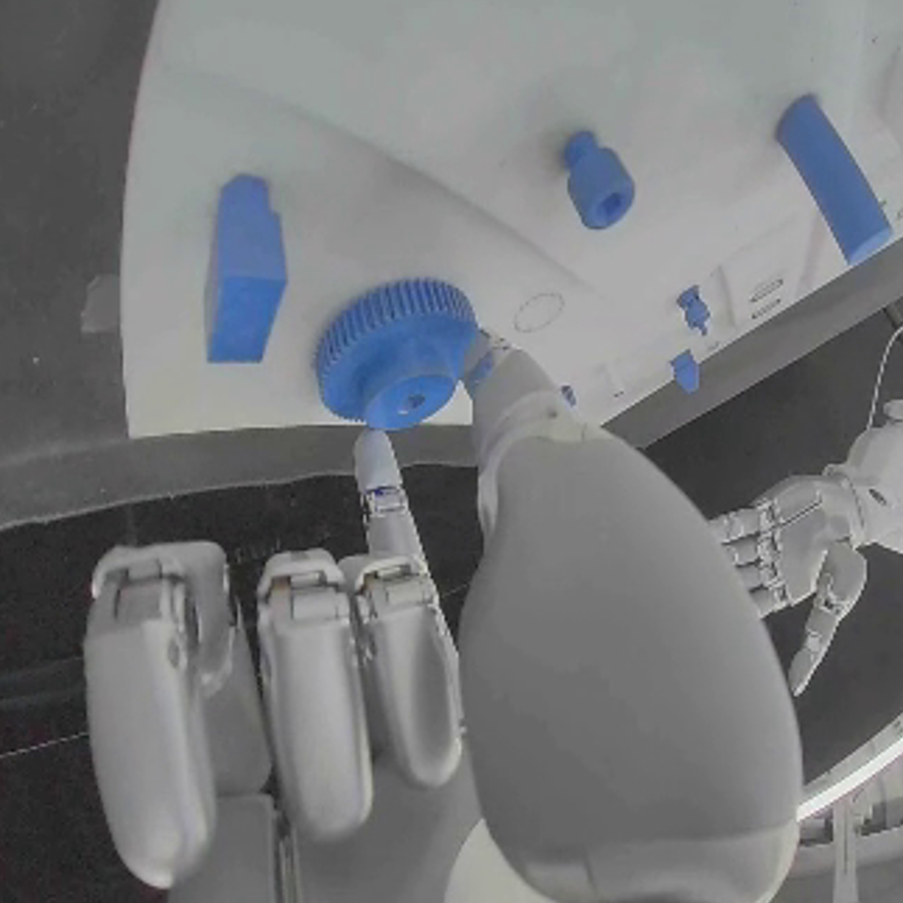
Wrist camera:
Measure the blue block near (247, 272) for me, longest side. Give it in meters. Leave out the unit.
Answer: 0.032
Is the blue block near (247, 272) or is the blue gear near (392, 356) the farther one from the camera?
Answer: blue gear
